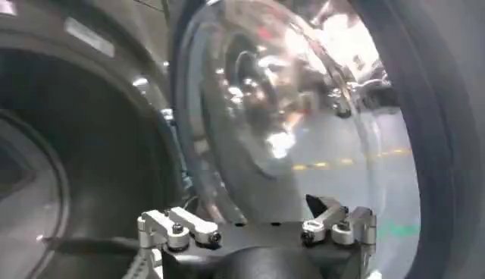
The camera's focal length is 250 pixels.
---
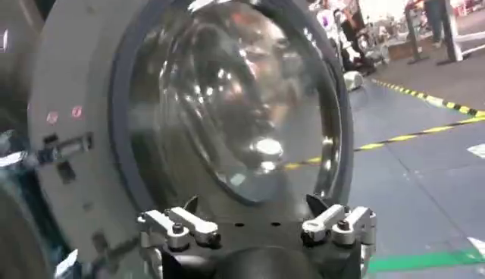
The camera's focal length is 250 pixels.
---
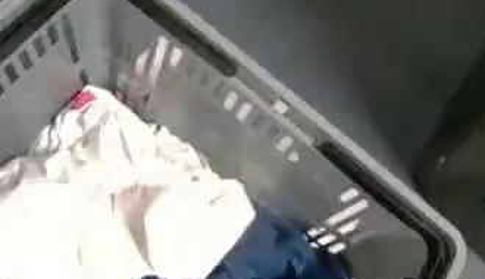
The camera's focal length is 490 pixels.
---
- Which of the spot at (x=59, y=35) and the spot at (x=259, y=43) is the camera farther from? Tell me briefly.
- The spot at (x=259, y=43), by depth.
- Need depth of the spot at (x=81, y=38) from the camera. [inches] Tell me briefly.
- Roughly 20 inches from the viewpoint.
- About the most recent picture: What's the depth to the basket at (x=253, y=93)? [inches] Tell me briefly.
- About 18 inches from the camera.
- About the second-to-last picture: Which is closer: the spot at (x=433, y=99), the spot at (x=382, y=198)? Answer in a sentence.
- It looks like the spot at (x=382, y=198) is nearer.
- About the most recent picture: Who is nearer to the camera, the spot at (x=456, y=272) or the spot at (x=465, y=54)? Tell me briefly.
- The spot at (x=456, y=272), it seems.
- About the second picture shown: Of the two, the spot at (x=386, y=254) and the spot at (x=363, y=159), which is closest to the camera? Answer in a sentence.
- I'd say the spot at (x=386, y=254).
